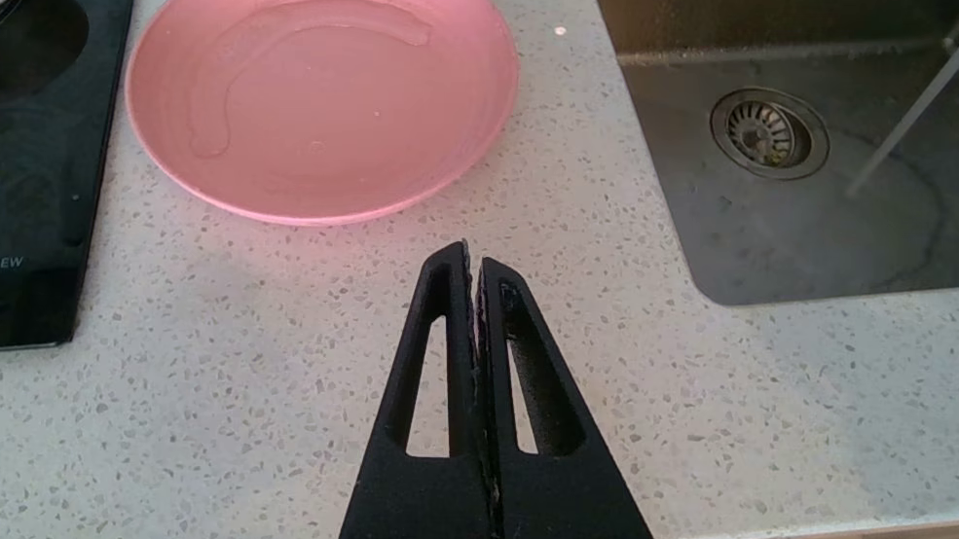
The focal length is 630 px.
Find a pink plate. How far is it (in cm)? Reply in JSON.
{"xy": [320, 78], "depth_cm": 36.6}
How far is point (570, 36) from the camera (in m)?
0.38
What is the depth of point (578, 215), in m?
0.32
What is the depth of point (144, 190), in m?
0.33
